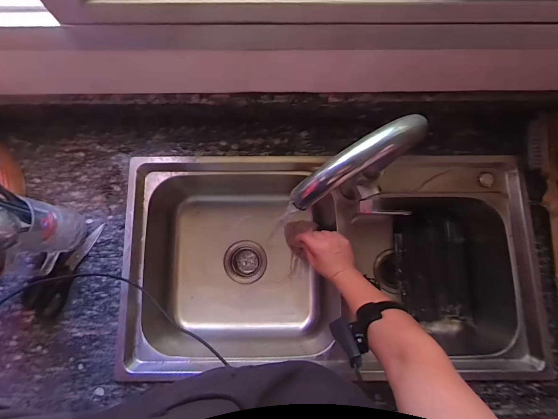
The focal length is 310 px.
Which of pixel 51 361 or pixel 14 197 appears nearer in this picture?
pixel 14 197

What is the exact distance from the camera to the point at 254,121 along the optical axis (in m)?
0.68

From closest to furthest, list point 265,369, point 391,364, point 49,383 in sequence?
1. point 265,369
2. point 391,364
3. point 49,383

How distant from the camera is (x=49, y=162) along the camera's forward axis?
0.63 metres

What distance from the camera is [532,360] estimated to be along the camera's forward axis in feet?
1.95

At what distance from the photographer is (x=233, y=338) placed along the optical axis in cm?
71.6

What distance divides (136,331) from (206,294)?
0.23m

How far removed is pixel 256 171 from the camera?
66.9cm

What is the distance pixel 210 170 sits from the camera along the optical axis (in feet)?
2.17

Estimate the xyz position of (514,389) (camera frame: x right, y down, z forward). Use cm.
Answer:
(42.4, 32.6, 59.6)

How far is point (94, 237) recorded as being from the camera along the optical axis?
1.974ft

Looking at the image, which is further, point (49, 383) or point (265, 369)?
point (49, 383)

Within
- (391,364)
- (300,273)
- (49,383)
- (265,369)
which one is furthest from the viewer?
(300,273)

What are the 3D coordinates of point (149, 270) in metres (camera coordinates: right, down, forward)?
(-0.301, 0.142, 0.706)

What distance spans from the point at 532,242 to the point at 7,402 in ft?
3.36

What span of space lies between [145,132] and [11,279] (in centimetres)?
39.0

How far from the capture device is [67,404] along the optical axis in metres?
0.56

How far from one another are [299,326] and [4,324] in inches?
23.44

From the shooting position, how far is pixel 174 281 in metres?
0.75

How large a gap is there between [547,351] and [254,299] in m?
0.58

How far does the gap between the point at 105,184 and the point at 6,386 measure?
1.349 feet

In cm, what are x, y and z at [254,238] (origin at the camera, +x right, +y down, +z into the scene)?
(-6.8, 7.7, 82.3)
